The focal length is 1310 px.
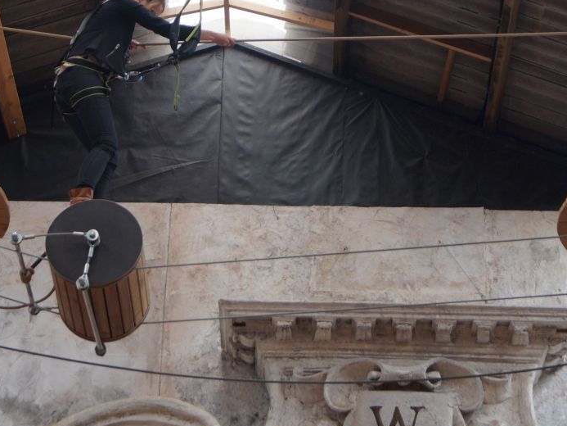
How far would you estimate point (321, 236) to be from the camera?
10.3 meters

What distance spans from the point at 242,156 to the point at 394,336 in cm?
239

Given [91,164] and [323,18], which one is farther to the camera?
[323,18]

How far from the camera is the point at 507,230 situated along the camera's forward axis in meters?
10.4

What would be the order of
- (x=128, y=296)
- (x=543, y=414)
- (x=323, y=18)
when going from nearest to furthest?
1. (x=128, y=296)
2. (x=543, y=414)
3. (x=323, y=18)

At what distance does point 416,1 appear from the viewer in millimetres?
10921

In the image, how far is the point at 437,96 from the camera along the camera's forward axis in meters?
11.5

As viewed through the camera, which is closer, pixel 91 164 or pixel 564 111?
pixel 91 164

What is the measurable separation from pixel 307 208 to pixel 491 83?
1.91 metres

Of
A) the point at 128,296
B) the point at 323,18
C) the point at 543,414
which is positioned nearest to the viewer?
the point at 128,296

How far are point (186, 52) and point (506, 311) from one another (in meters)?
2.89

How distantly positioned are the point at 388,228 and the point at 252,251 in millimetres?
1104

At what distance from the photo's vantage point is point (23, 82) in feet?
37.9

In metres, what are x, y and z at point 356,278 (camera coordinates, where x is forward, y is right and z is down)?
(10.05, 0.56, 0.50)

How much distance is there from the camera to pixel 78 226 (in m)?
7.36

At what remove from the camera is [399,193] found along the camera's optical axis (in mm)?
10689

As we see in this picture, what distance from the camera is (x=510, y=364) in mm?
9316

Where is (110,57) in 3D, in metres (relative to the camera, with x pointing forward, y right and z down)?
(8.69, -1.16, -1.04)

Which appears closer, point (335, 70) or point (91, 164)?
point (91, 164)

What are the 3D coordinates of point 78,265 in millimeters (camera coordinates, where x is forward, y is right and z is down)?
(7277, -1142, 290)

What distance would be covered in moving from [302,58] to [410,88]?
3.44 feet

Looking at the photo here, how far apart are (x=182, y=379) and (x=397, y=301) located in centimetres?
165

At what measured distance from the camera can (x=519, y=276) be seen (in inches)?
394
